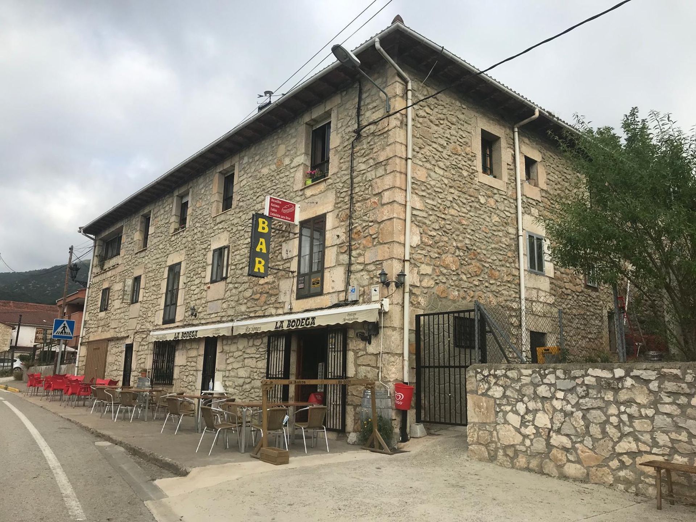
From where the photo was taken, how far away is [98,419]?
11.1 metres

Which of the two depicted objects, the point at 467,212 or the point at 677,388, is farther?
the point at 467,212

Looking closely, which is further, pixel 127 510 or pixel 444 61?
pixel 444 61

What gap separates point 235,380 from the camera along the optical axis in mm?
11797

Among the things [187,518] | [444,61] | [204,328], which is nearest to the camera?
[187,518]

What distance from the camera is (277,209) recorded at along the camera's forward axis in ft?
35.4

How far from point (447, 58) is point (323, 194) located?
3.54m

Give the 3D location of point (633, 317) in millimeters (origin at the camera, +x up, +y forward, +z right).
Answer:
(-1292, 11836, 6585)

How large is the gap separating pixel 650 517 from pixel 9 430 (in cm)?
999

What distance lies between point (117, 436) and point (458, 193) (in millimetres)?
7604

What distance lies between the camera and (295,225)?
36.3 ft

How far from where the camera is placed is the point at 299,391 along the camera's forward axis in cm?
1054

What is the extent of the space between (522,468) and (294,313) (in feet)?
17.5

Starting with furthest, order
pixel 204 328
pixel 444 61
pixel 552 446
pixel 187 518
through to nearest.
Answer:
pixel 204 328, pixel 444 61, pixel 552 446, pixel 187 518

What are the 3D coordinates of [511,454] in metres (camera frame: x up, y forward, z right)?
(-2.38, 6.32, 2.01)

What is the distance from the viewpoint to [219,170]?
14219 millimetres

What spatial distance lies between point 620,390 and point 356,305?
4.55 metres

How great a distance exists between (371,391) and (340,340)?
2128 millimetres

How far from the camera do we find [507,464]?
250 inches

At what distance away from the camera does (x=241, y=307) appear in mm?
12102

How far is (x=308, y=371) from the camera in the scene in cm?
1073

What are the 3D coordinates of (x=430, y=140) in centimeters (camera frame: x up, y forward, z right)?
(233, 992, 159)

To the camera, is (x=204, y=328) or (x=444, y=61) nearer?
(x=444, y=61)
